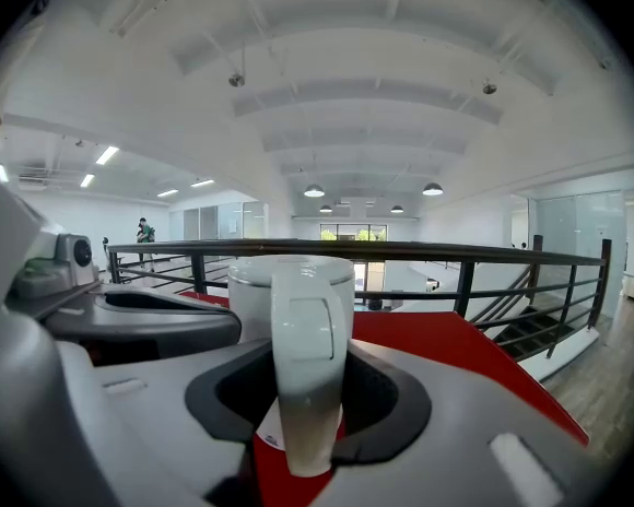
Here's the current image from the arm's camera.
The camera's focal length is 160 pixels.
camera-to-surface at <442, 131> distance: 301 cm
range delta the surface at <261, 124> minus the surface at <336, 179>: -302 cm
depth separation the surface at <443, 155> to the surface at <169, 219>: 189 cm
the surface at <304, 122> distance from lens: 337 cm
